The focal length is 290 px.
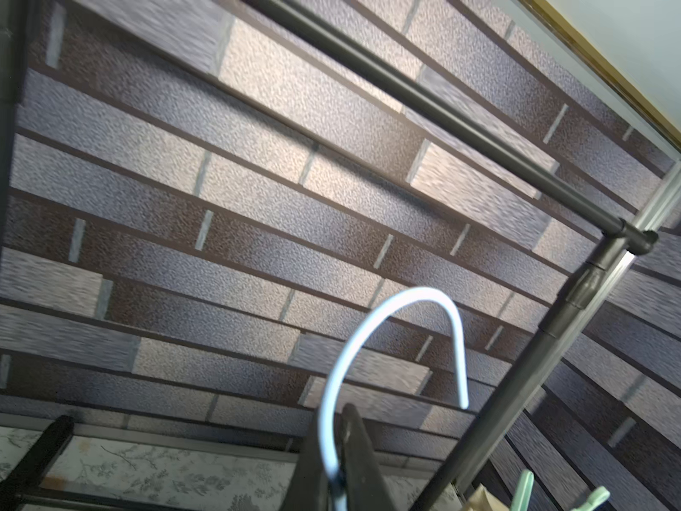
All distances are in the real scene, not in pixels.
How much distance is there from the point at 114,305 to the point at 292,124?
42.6cm

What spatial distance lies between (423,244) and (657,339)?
525mm

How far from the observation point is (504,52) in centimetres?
51.2

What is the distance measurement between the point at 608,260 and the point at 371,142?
0.358m

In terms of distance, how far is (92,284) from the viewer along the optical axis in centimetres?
47.1

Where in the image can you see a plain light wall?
(670,53)

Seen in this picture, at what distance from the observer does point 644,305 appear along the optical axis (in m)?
0.657

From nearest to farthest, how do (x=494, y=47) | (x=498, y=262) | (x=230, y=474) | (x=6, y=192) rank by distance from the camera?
(x=6, y=192) < (x=494, y=47) < (x=230, y=474) < (x=498, y=262)

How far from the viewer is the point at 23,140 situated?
38.2 centimetres

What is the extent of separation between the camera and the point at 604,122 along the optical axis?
0.609 m

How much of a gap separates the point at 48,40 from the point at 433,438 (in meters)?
1.090

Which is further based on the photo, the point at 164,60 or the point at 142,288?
the point at 142,288

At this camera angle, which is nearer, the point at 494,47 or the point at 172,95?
the point at 172,95

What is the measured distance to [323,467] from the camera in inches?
2.69

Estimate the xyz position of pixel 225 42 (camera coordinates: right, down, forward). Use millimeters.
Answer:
(-163, -281, 399)

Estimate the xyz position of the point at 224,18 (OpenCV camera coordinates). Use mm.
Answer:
(-161, -305, 390)

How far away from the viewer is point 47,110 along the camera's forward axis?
37.7 centimetres

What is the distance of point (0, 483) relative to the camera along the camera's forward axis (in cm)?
39.3
